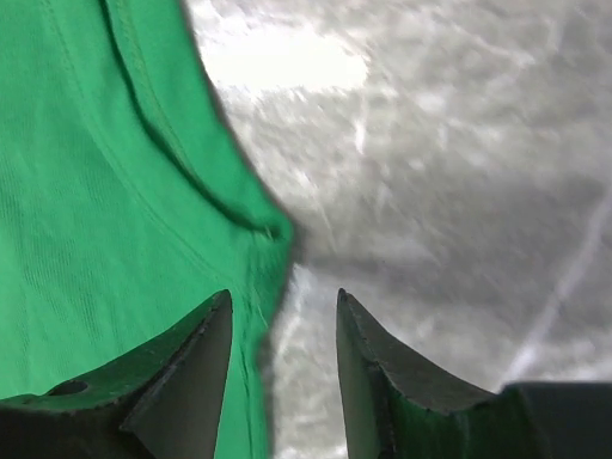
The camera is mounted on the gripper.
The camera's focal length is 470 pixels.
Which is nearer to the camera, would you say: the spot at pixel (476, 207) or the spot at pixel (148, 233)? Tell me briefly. Should be the spot at pixel (476, 207).
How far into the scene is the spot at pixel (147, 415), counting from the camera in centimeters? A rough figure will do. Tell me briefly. It's roughly 7 cm from the lens.
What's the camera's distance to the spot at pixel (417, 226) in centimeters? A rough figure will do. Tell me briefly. The spot at pixel (417, 226) sits about 15 cm away.
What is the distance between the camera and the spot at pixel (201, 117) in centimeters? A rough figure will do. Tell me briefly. It's 16 cm away.
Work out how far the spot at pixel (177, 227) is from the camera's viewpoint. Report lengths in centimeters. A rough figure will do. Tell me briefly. Maybe 17 cm.
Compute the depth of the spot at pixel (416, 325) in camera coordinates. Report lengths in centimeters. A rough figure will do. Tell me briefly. It's 16 cm away.
